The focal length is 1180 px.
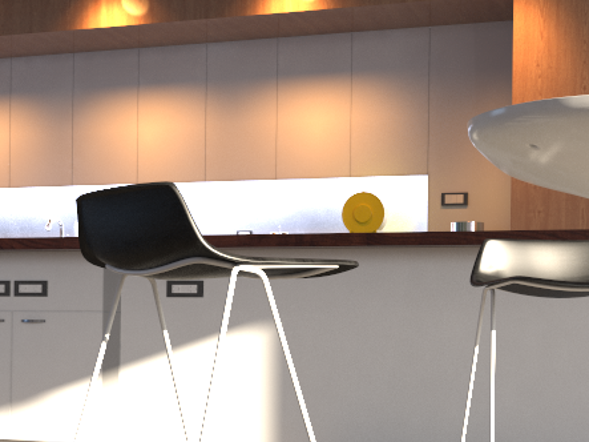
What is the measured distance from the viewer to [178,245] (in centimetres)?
185

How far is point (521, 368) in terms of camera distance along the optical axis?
14.1 ft

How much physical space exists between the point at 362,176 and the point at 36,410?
9.99ft

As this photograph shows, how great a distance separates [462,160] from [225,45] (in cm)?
173

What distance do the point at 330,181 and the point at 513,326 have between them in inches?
135

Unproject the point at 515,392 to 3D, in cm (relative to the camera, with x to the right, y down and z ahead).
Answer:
(81, 63, 431)

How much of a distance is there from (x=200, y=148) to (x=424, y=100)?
4.88ft

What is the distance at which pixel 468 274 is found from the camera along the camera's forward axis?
440cm

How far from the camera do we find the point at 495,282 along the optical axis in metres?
2.63

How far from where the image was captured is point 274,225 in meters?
7.73

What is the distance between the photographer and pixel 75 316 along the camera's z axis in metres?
4.89

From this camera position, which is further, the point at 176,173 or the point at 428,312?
the point at 176,173

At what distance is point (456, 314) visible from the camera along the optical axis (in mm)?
4402

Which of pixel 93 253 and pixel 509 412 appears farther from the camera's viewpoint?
pixel 509 412

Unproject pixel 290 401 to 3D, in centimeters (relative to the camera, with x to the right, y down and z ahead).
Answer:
(-2, 71, 457)

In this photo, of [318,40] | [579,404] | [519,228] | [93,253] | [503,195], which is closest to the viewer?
[93,253]

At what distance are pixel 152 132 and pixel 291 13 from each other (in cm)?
135

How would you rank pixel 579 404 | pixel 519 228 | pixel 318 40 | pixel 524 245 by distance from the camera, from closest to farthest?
pixel 524 245 < pixel 579 404 < pixel 519 228 < pixel 318 40

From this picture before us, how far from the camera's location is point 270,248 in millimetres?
4600

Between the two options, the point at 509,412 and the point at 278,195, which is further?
the point at 278,195

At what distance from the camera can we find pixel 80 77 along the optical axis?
8.01 meters

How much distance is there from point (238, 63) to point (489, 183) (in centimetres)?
180

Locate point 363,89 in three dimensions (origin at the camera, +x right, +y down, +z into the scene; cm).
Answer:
(42, -80, 738)
